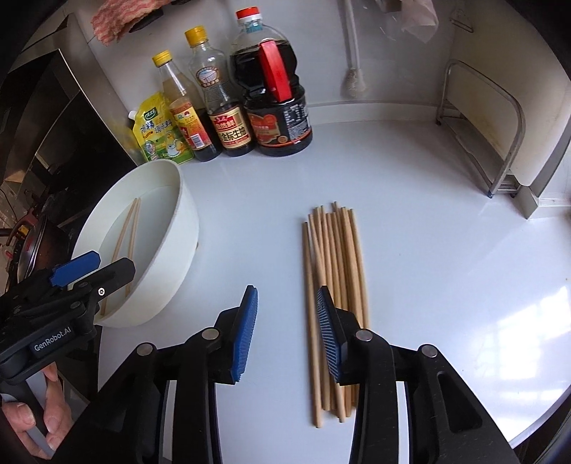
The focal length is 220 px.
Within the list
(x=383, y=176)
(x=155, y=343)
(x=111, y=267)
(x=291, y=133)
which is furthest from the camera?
(x=291, y=133)

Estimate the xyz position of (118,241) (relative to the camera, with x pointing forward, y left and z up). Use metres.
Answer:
(0.317, 0.309, 0.004)

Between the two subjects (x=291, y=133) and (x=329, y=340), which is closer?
(x=329, y=340)

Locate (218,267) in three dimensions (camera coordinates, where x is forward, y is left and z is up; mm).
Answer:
(277, 90, -31)

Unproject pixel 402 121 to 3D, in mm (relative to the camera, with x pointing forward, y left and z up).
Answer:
(357, -239, 251)

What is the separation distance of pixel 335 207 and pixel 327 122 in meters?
0.226

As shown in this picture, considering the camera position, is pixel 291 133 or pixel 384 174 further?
pixel 291 133

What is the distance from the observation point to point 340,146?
345 millimetres

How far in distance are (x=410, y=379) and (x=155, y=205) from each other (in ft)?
1.354

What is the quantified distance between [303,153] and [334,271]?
218 mm

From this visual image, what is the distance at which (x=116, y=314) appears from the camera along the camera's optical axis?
0.593 feet

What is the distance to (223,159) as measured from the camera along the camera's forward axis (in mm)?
398

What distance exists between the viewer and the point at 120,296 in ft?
0.855

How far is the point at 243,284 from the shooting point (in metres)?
0.257

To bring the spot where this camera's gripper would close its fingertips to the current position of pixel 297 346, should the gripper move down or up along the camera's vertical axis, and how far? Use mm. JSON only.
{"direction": "down", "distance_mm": 70}

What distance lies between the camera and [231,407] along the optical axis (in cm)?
18.5

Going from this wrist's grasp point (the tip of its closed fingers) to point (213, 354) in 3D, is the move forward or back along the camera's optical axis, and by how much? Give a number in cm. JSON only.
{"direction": "back", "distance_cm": 6.0}

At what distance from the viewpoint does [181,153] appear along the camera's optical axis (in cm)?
41.5

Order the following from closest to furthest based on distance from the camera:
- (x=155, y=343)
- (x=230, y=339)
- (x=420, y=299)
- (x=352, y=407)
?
(x=230, y=339)
(x=352, y=407)
(x=420, y=299)
(x=155, y=343)

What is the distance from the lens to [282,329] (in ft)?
0.727

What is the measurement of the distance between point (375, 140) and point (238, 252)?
11.90 inches

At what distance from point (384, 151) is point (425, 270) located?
21.4cm

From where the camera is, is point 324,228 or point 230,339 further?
point 324,228

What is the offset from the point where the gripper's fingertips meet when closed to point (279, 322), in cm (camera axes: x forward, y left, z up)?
(9.7, 0.9, -4.8)

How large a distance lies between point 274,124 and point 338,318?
0.305 meters

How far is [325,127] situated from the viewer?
1.260 ft

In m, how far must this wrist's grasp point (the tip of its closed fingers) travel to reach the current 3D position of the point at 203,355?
0.072
